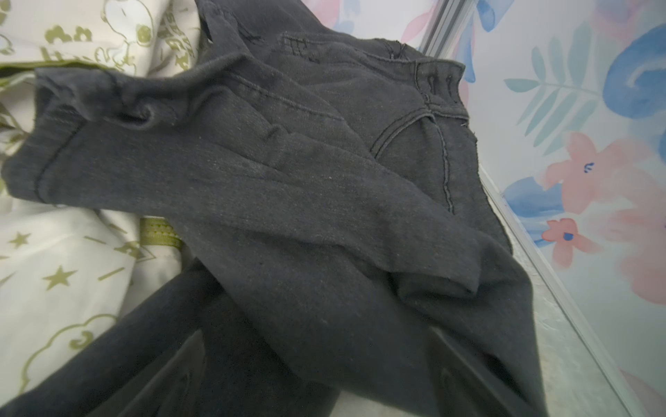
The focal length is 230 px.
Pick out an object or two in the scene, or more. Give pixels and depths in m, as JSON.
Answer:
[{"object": "dark grey-black garment", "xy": [288, 180], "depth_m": 0.133}]

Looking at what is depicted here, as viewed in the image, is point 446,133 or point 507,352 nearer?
point 507,352

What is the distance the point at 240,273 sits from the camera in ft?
0.386

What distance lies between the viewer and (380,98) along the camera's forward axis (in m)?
0.202

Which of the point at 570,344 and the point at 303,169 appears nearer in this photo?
the point at 303,169

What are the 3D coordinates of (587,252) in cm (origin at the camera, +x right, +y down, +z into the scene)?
(26.7, 4.1, 22.9)

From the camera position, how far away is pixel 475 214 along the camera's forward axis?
18.9 centimetres

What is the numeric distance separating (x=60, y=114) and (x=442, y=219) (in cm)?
20.7

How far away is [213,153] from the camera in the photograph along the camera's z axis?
132 mm

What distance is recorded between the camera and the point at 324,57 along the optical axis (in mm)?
214

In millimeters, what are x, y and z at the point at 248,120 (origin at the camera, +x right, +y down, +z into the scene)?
(-43, -52, 147)

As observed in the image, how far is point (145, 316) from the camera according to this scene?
10.5 centimetres

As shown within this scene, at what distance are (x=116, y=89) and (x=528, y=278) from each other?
0.244 m

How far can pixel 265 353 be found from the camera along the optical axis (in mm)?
128

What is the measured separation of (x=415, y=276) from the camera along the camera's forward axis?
0.434 ft

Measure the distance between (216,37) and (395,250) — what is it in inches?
6.91

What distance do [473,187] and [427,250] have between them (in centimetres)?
10.7

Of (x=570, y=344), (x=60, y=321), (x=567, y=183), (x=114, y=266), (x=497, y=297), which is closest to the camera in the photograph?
(x=60, y=321)
